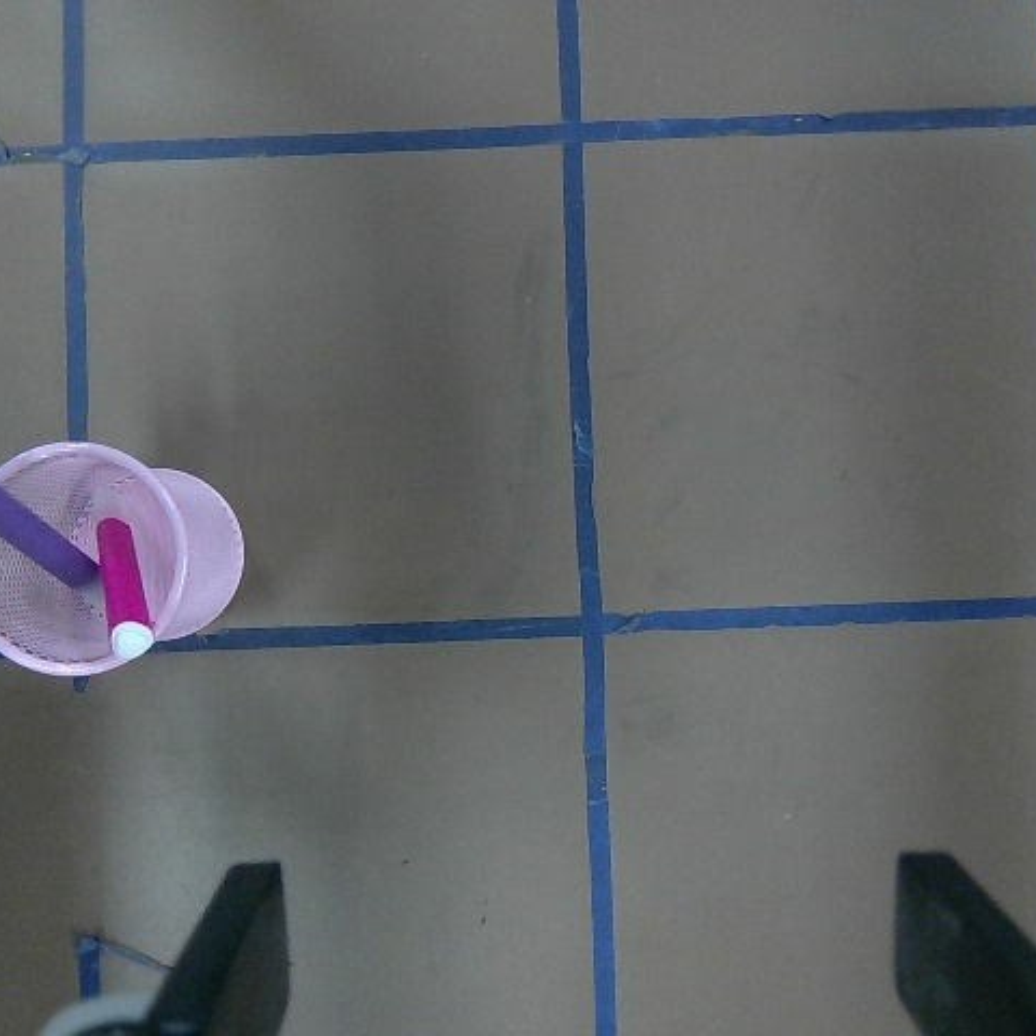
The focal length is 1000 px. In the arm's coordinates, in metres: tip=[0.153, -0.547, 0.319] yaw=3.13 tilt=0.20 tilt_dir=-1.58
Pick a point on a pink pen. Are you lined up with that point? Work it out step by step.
Pink pen: at (128, 616)
Going straight down, the gripper lands at: (539, 696)
Gap right in the picture ≈ -0.158 m
Gap up in the picture ≈ 0.043 m
Picture right, in the arm's axes = (cos(yaw), sin(yaw)) = (cos(3.13), sin(3.13)) = (-1.000, 0.012)
Picture up, in the arm's axes = (-sin(yaw), cos(yaw)) = (-0.012, -1.000)
Move = gap right · picture right + gap up · picture up = -0.158 · (-1.000, 0.012) + 0.043 · (-0.012, -1.000) = (0.157, -0.045) m
Goal = tip + move = (0.153, -0.547) + (0.157, -0.045) = (0.310, -0.592) m
Length of the move = √(0.157² + (-0.045)²) = 0.163 m
Lined up (within 0.02 m)? 0.163 ≥ 0.02, so no
